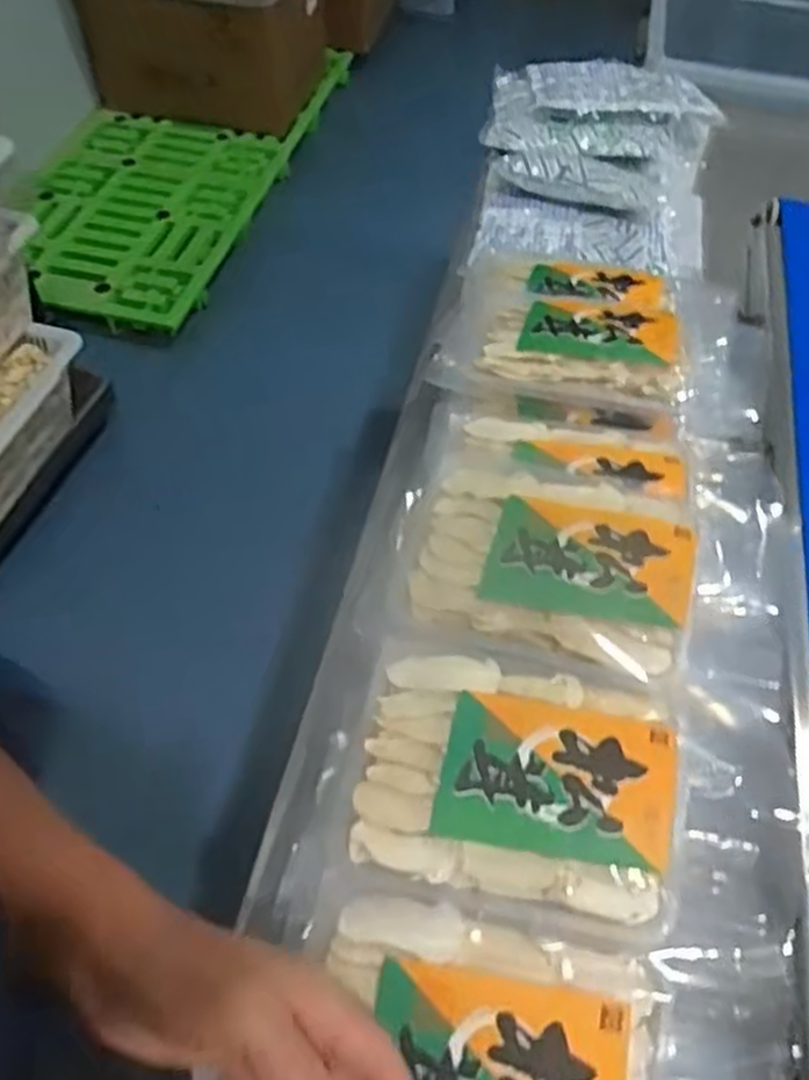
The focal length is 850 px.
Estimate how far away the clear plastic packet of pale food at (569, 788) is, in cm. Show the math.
Edge pixels: (354, 781), (794, 834)
True size: about 24.3 cm
Size in the image = sqrt((794 - 354)^2 + (834 - 781)^2) = 443 px
Distance = focal length * true size / size in the image = 850 * 24.3 / 443 = 46.6 cm
